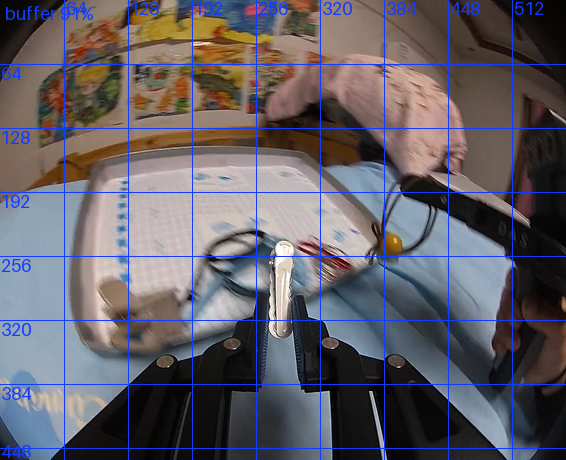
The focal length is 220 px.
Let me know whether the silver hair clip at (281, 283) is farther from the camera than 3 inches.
yes
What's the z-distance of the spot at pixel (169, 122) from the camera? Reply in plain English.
Along the camera's viewing axis, the spot at pixel (169, 122) is 30.4 inches out.
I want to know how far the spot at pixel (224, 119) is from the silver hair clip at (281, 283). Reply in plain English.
The distance separating the spot at pixel (224, 119) and the silver hair clip at (281, 283) is roughly 40.1 inches.
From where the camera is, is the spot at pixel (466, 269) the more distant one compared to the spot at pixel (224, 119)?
no
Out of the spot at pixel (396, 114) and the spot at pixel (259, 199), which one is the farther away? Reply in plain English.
Comparing the spot at pixel (396, 114) with the spot at pixel (259, 199), the object at greater depth is the spot at pixel (396, 114).
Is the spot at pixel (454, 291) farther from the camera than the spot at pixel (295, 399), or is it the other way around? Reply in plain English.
Between the spot at pixel (295, 399) and the spot at pixel (454, 291), the one that lies farther from the camera is the spot at pixel (454, 291).
